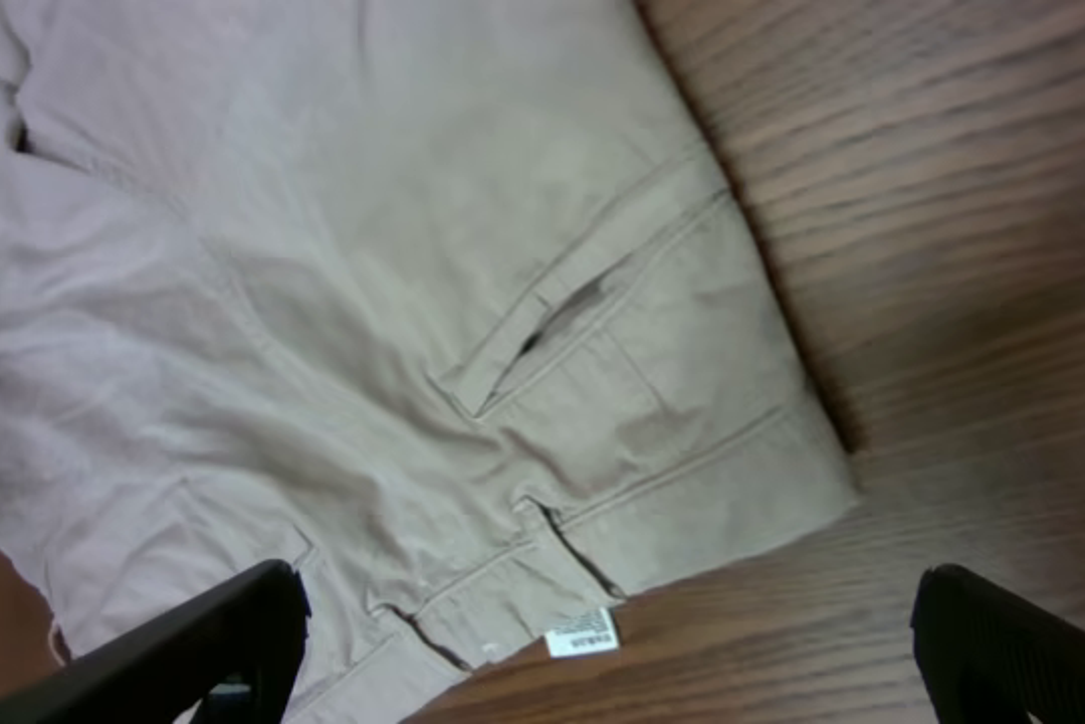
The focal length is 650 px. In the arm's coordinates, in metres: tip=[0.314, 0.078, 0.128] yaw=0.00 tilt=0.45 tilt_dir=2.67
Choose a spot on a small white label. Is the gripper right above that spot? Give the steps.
Small white label: pixel (585, 634)
Going straight down, the gripper lands at: (758, 399)
Error right in the picture ≈ -0.070 m
Error up in the picture ≈ -0.118 m
Picture right, in the arm's axes = (cos(yaw), sin(yaw)) = (cos(0.00), sin(0.00)) = (1.000, 0.000)
Picture up, in the arm's axes = (-sin(yaw), cos(yaw)) = (0.000, 1.000)
Move = error right × picture right + error up × picture up = -0.070 × (1.000, 0.000) + (-0.118) × (0.000, 1.000) = (-0.070, -0.118) m
Target = tip + move = (0.314, 0.078) + (-0.070, -0.118) = (0.244, -0.040) m
Length of the move = √((-0.070)² + (-0.118)²) = 0.137 m
Lined up (within 0.02 m)? 0.137 ≥ 0.02, so no
